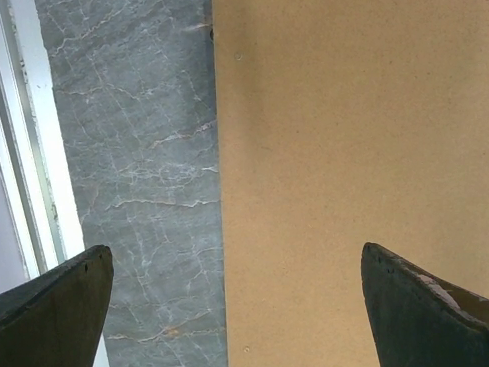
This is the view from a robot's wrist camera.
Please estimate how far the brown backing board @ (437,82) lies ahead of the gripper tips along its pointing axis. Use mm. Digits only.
107
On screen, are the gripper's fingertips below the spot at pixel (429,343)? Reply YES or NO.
NO
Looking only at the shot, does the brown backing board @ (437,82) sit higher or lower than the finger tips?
higher
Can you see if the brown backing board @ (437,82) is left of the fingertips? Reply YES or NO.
NO
